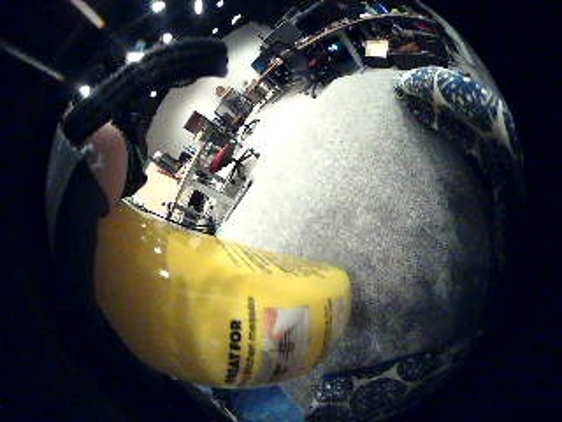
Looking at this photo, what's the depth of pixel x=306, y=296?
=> About 4.7 centimeters.
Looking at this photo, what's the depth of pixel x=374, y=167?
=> About 10.0 centimeters.
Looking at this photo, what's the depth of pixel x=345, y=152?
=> About 13.0 centimeters.
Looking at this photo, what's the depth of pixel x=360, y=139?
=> About 12.2 centimeters.
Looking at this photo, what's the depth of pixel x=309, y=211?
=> About 13.1 centimeters.
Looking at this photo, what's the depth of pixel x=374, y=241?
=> About 7.8 centimeters.
